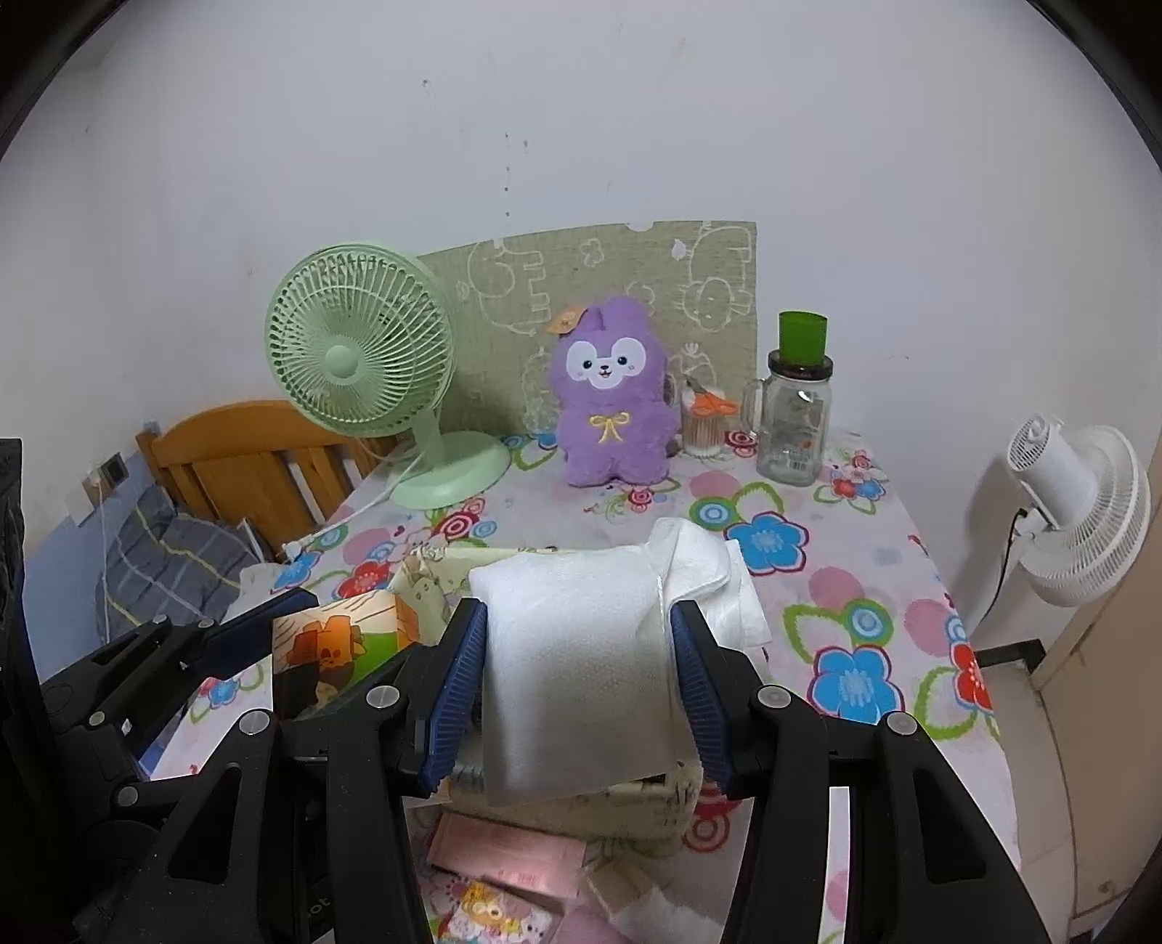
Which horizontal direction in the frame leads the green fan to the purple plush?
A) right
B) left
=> A
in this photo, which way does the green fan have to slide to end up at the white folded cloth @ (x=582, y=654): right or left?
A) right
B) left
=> A
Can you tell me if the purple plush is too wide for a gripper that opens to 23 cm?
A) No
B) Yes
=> A
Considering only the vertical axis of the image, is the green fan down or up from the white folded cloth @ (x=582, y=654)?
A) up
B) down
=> A
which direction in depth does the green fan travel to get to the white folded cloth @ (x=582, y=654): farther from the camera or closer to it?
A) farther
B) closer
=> B
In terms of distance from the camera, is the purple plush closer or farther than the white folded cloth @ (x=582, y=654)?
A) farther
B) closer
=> A
